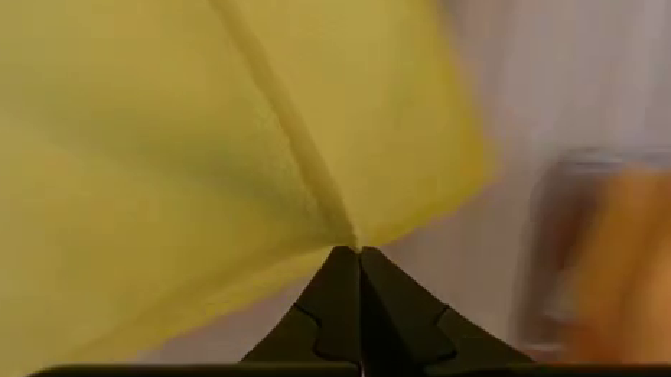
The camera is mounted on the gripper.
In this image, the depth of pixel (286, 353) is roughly 0.06 m.
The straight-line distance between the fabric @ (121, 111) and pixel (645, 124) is 0.23 m.
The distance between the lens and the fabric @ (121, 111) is 0.14 m.
